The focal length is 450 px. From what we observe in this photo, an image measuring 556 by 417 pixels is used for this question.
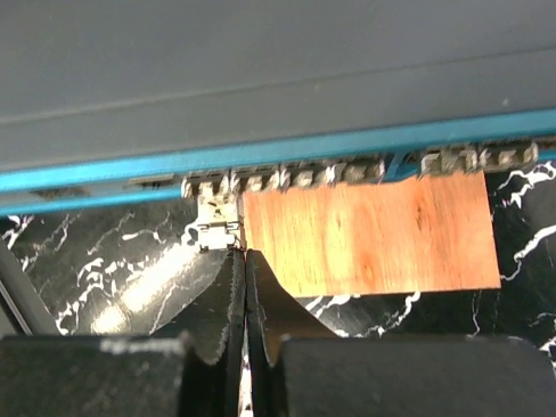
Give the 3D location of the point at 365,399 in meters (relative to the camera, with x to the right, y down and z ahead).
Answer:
(0.007, 0.015, 0.035)

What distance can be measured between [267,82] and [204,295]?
0.193 feet

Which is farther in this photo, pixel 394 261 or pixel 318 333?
pixel 394 261

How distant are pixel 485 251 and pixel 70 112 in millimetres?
366

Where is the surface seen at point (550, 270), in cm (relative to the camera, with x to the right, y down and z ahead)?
(23.3, 5.3, 39.4)

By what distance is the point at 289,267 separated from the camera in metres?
0.42

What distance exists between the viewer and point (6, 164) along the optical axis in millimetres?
125

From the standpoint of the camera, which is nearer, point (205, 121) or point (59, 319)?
point (205, 121)

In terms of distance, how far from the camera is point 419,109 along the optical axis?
11.4 centimetres

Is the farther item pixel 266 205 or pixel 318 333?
pixel 266 205

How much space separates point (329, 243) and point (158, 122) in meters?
0.31

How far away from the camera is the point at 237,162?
0.12 m

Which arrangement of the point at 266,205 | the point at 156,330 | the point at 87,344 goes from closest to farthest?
the point at 87,344 → the point at 156,330 → the point at 266,205

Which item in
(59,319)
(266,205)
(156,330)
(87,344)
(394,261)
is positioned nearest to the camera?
(87,344)

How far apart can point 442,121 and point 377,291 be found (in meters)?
0.31

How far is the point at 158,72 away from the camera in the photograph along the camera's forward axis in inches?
4.93

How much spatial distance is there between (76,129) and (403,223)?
33.5cm

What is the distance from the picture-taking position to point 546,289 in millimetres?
392

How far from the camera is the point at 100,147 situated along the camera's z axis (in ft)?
0.40

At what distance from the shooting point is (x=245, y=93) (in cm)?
12.1

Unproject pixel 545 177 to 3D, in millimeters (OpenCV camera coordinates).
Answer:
(236, -28, 407)

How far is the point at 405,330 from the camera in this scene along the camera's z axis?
40.7cm

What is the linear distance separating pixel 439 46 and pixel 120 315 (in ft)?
1.40
